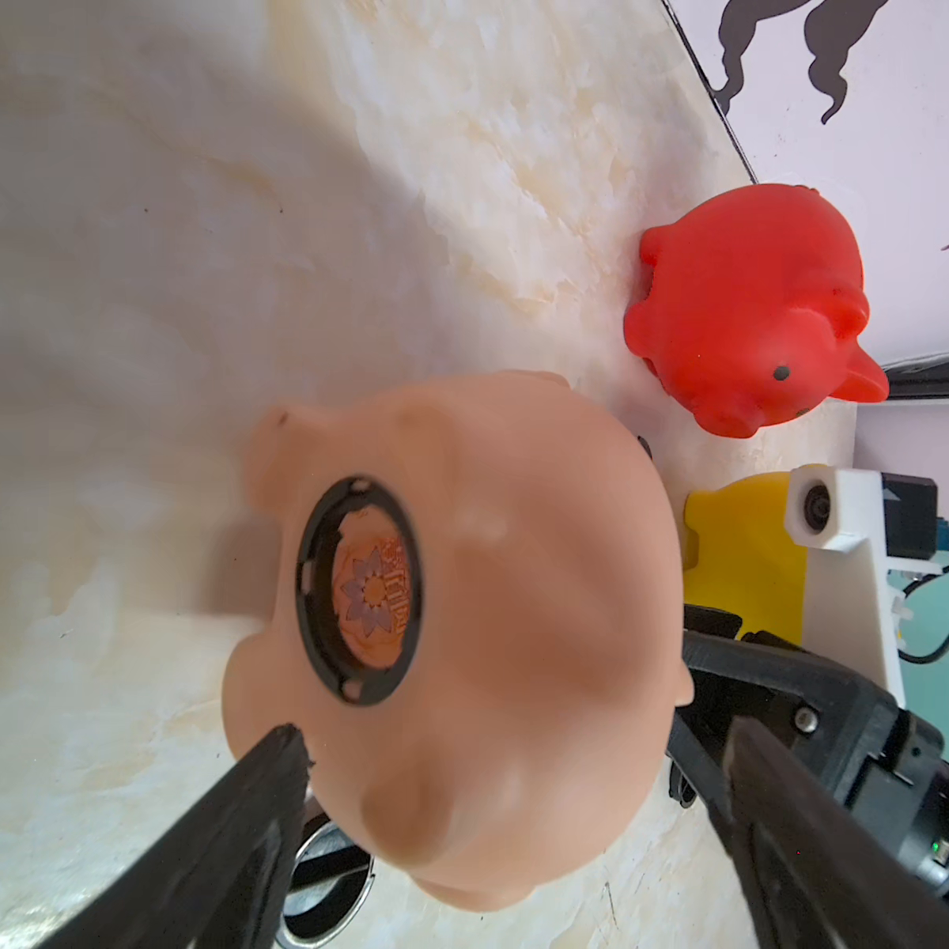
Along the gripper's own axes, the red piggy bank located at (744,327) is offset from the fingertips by 10.6 cm right, 2.8 cm up and 17.6 cm forward.
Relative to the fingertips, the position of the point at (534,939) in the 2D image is lower.
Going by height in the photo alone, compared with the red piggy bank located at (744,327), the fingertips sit lower.
